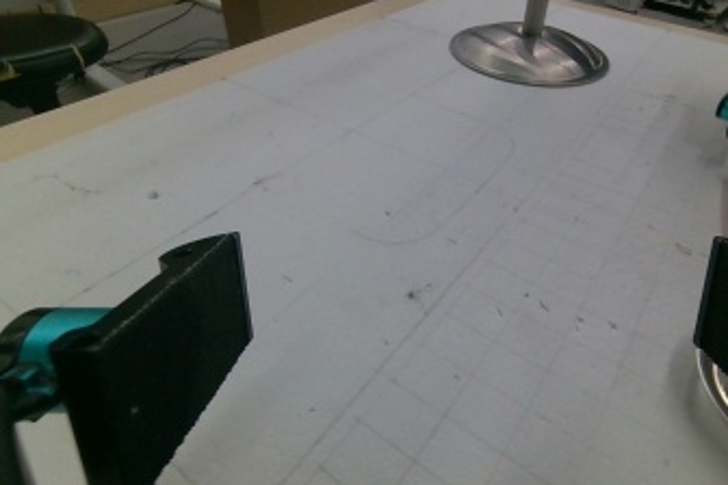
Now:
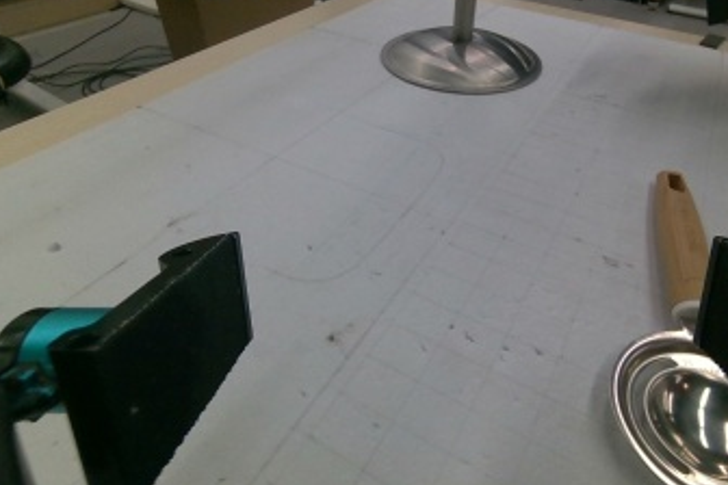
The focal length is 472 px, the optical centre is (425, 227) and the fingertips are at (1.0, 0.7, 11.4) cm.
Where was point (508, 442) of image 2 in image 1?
[585, 404]
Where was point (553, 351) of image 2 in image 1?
[628, 327]
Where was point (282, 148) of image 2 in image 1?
[358, 123]
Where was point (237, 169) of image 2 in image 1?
[316, 140]
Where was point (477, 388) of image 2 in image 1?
[554, 353]
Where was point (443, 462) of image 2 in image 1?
[522, 415]
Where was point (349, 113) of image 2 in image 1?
[421, 96]
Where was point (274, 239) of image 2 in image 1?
[353, 203]
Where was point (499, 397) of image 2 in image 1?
[575, 362]
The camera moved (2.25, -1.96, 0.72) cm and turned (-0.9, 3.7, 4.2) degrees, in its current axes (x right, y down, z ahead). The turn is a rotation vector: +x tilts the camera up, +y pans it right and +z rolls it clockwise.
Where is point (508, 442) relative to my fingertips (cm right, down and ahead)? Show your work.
Same point in image 1: (585, 404)
Lens distortion: small
Without the rotation = (585, 404) rotated by (0.9, -3.7, -4.2) degrees = (563, 381)
Disparity in y = 381 − 442 = -61 px
Pixels from centre = 381 − 227 = 154 px
Depth = (focal length × move down − pixels from centre × move ahead) ÷ disparity = (472 × (-1.96) − 154 × 0.72) ÷ (-61) = (-925.12 − 110.88) ÷ (-61) = -1036 ÷ (-61) = 17.0 cm
Right of the camera = (x − centre x) × depth ÷ focal length = (508 − 425) × 17.0 ÷ 472 = 3.0 cm
Down from the camera = (y − centre y) × depth ÷ focal length = (442 − 227) × 17.0 ÷ 472 = 7.7 cm
Offset = (right, down, depth) − fingertips = (3.0, 7.7, 17.0) − (1.0, 0.7, 11.4) = (2.0, 7.0, 5.6) cm
Between the fingers? no
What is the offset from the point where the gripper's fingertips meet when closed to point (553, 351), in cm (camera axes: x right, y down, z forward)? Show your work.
Same point in image 1: (628, 327)
Lens distortion: small
Without the rotation = (628, 327) rotated by (0.9, -3.7, -4.2) degrees = (599, 303)
Disparity in y = 303 − 351 = -48 px
Pixels from centre = 303 − 227 = 76 px
Depth = (focal length × move down − pixels from centre × move ahead) ÷ disparity = (472 × (-1.96) − 76 × 0.72) ÷ (-48) = (-925.12 − 54.72) ÷ (-48) = -979.84 ÷ (-48) = 20.4 cm
Right of the camera = (x − centre x) × depth ÷ focal length = (553 − 425) × 20.4 ÷ 472 = 5.5 cm
Down from the camera = (y − centre y) × depth ÷ focal length = (351 − 227) × 20.4 ÷ 472 = 5.4 cm
Offset = (right, down, depth) − fingertips = (5.5, 5.4, 20.4) − (1.0, 0.7, 11.4) = (4.5, 4.7, 9.0) cm
Between the fingers? no
